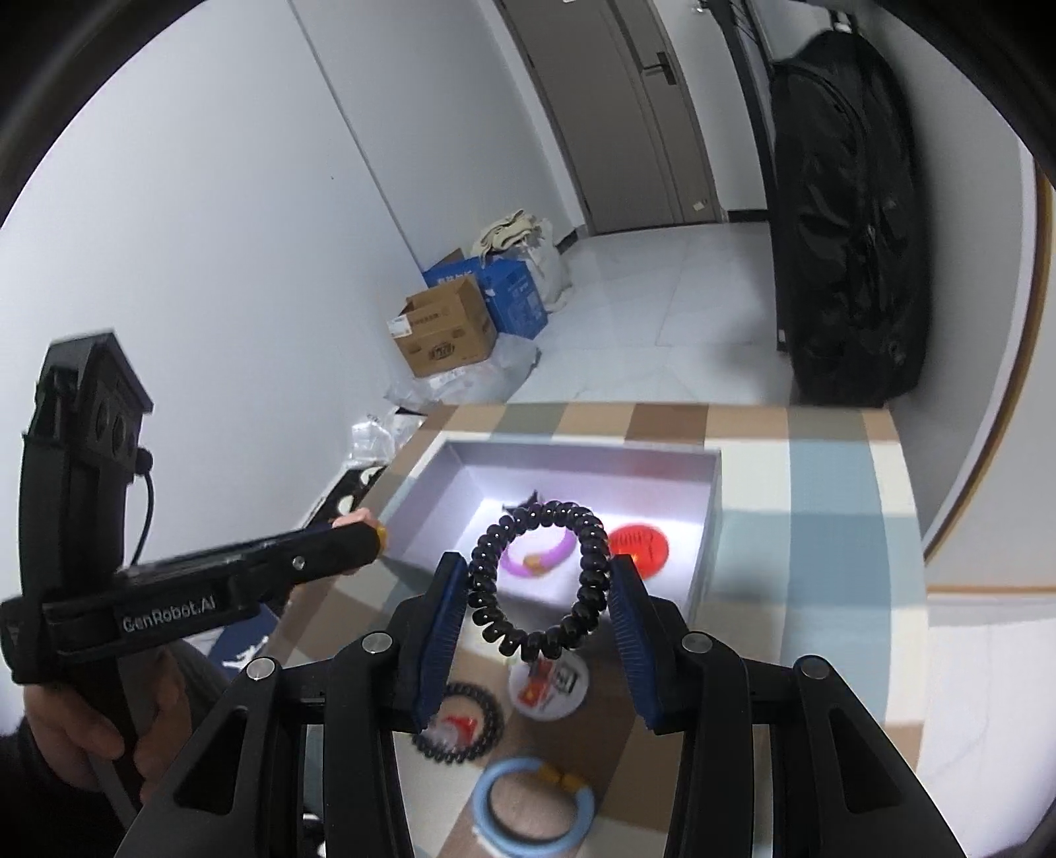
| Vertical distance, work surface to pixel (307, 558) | 4.9 inches. |
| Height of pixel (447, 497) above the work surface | 1.2 inches. |
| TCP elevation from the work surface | 3.8 inches. |
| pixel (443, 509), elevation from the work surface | 1.1 inches. |
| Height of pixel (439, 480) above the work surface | 1.8 inches. |
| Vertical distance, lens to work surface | 8.0 inches. |
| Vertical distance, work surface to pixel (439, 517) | 1.1 inches. |
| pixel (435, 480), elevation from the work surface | 1.9 inches. |
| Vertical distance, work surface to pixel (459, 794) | 0.0 inches. |
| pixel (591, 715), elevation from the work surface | 0.0 inches. |
